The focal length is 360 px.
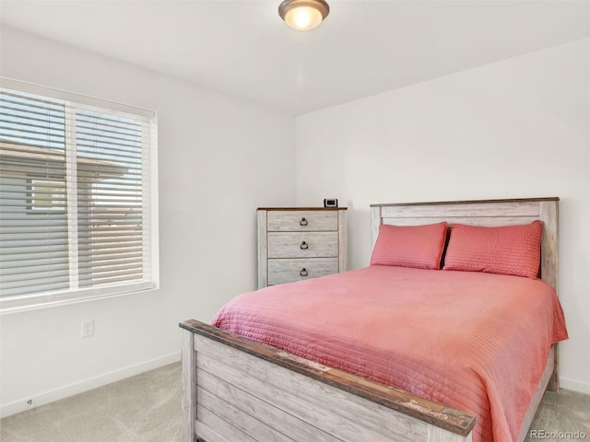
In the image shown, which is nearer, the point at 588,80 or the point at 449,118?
the point at 588,80

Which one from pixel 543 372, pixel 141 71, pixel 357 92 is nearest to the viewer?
pixel 543 372

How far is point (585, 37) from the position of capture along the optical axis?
2342mm

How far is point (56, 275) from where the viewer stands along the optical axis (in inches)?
92.6

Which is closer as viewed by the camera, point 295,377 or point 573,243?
point 295,377

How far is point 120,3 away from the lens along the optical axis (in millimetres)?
1930

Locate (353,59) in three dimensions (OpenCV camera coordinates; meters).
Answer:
(0.43, -1.18, 2.62)

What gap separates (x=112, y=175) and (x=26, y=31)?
0.99m

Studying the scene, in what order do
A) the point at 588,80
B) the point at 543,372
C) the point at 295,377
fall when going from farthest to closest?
the point at 588,80 → the point at 543,372 → the point at 295,377

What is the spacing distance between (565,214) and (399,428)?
7.14ft

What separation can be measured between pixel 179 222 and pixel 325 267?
1363 millimetres

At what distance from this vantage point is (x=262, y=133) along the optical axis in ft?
12.1

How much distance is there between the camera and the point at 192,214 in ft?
10.1

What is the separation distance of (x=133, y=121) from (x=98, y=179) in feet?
1.78

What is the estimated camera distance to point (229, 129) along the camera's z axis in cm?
337

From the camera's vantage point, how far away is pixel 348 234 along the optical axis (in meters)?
3.64

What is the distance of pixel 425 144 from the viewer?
308 centimetres

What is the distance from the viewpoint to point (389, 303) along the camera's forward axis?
1.63 meters

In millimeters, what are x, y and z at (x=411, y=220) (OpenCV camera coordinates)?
(1000, -4, 3070)

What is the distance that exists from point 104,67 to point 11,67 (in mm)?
554

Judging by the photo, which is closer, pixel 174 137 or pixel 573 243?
pixel 573 243

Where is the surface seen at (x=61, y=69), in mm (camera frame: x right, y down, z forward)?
(-1544, -1002, 2365)

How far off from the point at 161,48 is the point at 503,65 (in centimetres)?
247
